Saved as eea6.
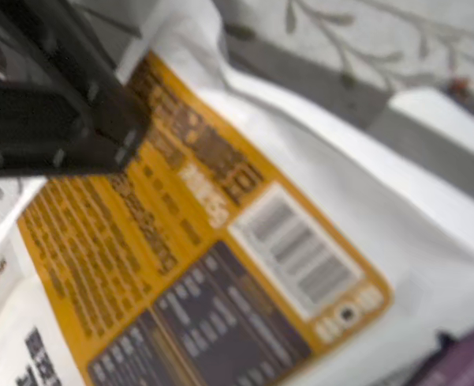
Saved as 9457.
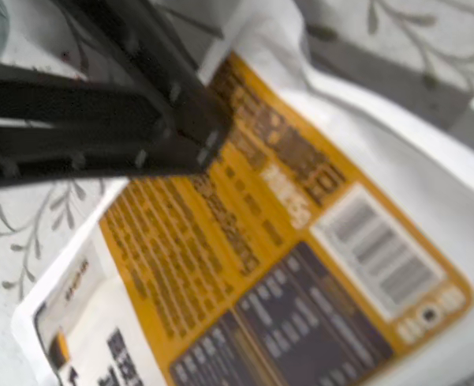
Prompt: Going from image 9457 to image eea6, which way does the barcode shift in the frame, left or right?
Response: left

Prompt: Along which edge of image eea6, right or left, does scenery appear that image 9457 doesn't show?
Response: right

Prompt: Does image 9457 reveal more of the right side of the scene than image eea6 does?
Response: no

